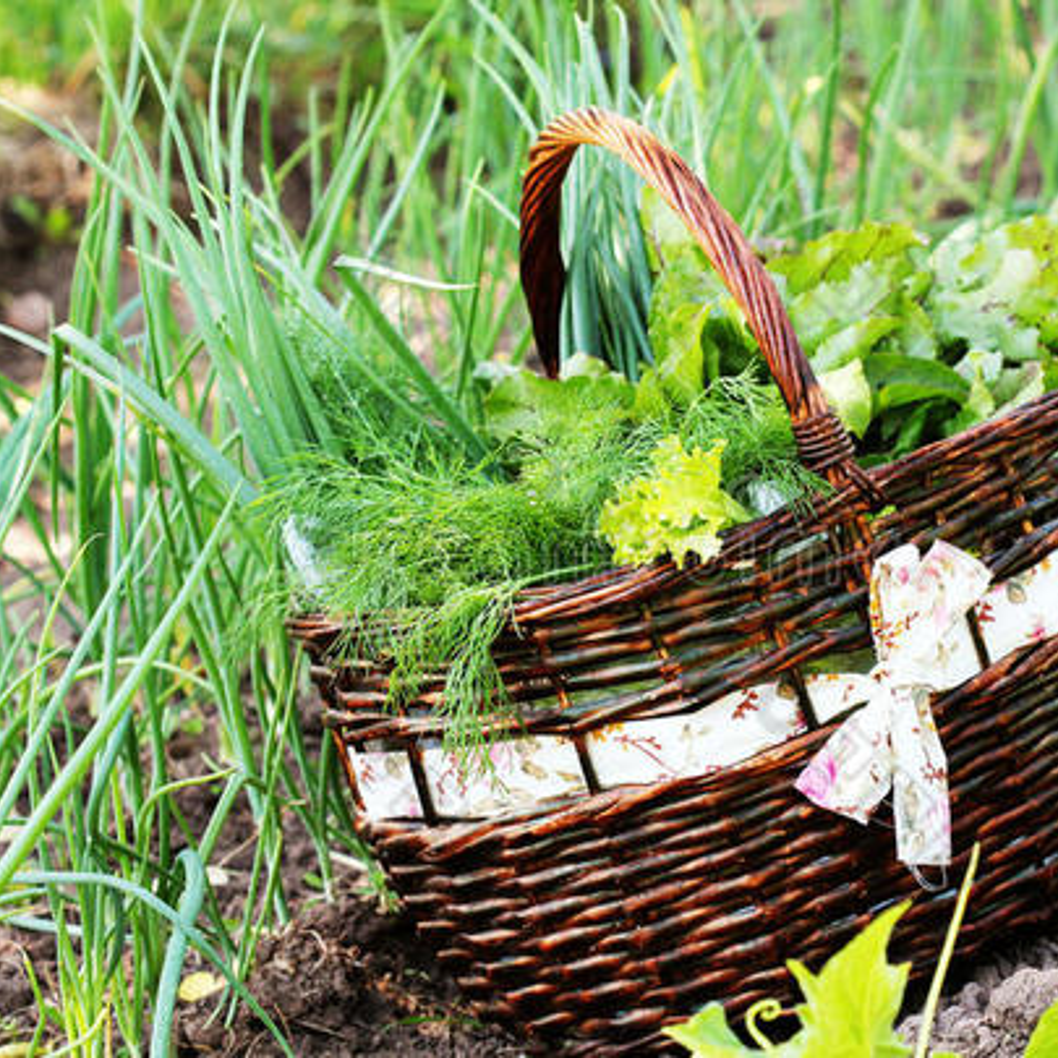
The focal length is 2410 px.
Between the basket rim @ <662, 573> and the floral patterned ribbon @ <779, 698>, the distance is 8.7 centimeters.
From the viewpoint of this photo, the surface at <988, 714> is 108.6 centimeters away.
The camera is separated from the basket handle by 100.8 centimeters.
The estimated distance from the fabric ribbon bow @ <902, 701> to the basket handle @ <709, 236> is 21.8 centimeters.
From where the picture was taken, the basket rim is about 100.8 centimeters away.
